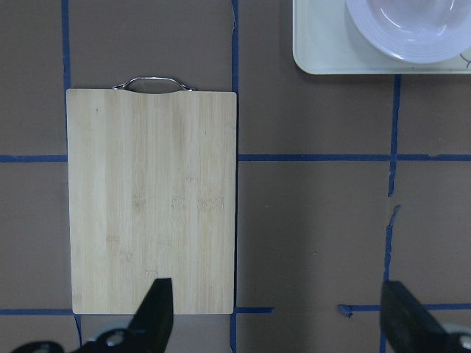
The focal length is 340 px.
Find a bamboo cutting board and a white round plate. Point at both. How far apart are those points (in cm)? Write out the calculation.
Bamboo cutting board: at (152, 156), depth ≈ 50.3 cm
White round plate: at (414, 31), depth ≈ 49.9 cm
Offset in the image plane ≈ 42.8 cm
Depth offset = 50.3 − 49.9 = 0.4 cm
Straight-line distance = √(offset in the image plane² + depth offset²) = √(42.8² + 0.4²) = 42.8 cm
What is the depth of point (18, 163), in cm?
50.8
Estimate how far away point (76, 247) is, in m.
0.516
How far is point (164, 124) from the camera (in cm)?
49.9
